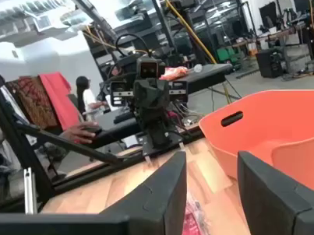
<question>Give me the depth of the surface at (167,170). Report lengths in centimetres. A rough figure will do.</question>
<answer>Approximately 8 centimetres.</answer>
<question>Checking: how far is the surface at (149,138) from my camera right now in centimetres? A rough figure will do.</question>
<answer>Approximately 77 centimetres.</answer>
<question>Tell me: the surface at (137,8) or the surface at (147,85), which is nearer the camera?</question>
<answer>The surface at (147,85).</answer>
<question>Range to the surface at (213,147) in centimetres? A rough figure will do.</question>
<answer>Approximately 45 centimetres.</answer>
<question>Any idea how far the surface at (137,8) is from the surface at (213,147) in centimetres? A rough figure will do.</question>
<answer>Approximately 457 centimetres.</answer>
